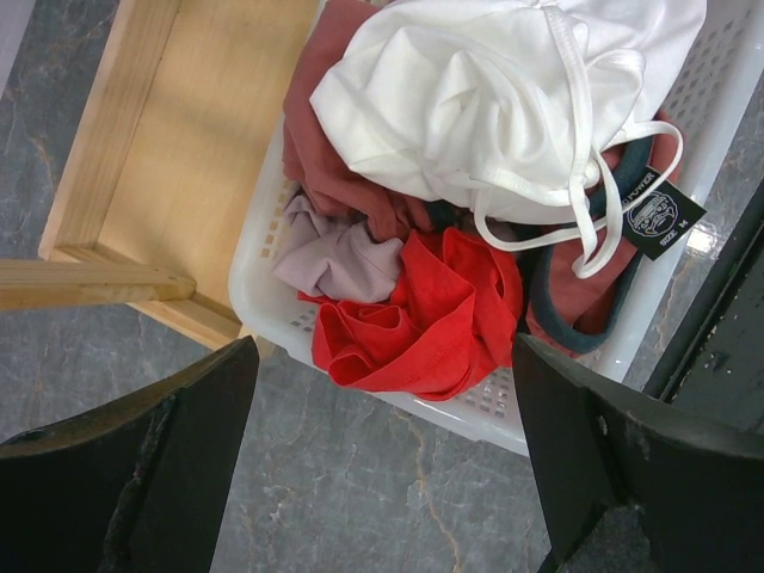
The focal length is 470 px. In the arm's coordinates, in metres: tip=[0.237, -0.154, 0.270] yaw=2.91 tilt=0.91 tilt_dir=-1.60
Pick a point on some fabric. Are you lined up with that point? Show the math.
Fabric: at (427, 345)
Spot straight below the gripper: (443, 320)
Error right in the image ~ -0.007 m
Error up in the image ~ -0.014 m
Image right, in the arm's axes = (cos(yaw), sin(yaw)) = (cos(2.91), sin(2.91)) = (-0.973, 0.230)
Image up, in the arm's axes = (-sin(yaw), cos(yaw)) = (-0.230, -0.973)
Move = error right * image right + error up * image up = -0.007 * (-0.973, 0.230) + (-0.014) * (-0.230, -0.973) = (0.010, 0.012) m
Goal = tip + move = (0.237, -0.154) + (0.010, 0.012) = (0.247, -0.142) m
Distance to move = sqrt(0.010**2 + 0.012**2) = 0.016 m
Lined up (within 0.02 m)? 0.016 < 0.02, so yes
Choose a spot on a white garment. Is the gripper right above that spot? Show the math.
White garment: at (484, 106)
Spot straight below the gripper: (443, 320)
Error right in the image ~ 0.029 m
Error up in the image ~ 0.103 m
Image right, in the arm's axes = (cos(yaw), sin(yaw)) = (cos(2.91), sin(2.91)) = (-0.973, 0.230)
Image up, in the arm's axes = (-sin(yaw), cos(yaw)) = (-0.230, -0.973)
Move = error right * image right + error up * image up = 0.029 * (-0.973, 0.230) + 0.103 * (-0.230, -0.973) = (-0.052, -0.094) m
Goal = tip + move = (0.237, -0.154) + (-0.052, -0.094) = (0.185, -0.248) m
Distance to move = sqrt((-0.052)**2 + (-0.094)**2) = 0.107 m
Lined up (within 0.02 m)? 0.107 >= 0.02, so no
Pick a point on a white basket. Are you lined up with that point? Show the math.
White basket: at (707, 102)
Spot straight below the gripper: (443, 320)
Error right in the image ~ 0.155 m
Error up in the image ~ 0.129 m
Image right, in the arm's axes = (cos(yaw), sin(yaw)) = (cos(2.91), sin(2.91)) = (-0.973, 0.230)
Image up, in the arm's axes = (-sin(yaw), cos(yaw)) = (-0.230, -0.973)
Move = error right * image right + error up * image up = 0.155 * (-0.973, 0.230) + 0.129 * (-0.230, -0.973) = (-0.180, -0.090) m
Goal = tip + move = (0.237, -0.154) + (-0.180, -0.090) = (0.057, -0.244) m
Distance to move = sqrt((-0.180)**2 + (-0.090)**2) = 0.201 m
Lined up (within 0.02 m)? 0.201 >= 0.02, so no
